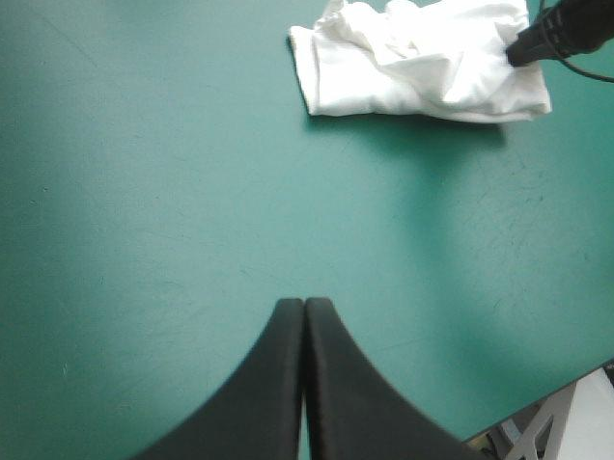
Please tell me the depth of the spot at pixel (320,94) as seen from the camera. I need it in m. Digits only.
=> 0.481
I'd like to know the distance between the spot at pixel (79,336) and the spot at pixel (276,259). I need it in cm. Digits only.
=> 16.4
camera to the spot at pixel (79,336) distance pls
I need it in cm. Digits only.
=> 35.9
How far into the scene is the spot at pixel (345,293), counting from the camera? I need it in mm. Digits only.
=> 431
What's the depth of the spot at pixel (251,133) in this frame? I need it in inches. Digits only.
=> 18.3
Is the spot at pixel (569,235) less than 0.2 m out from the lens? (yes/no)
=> No
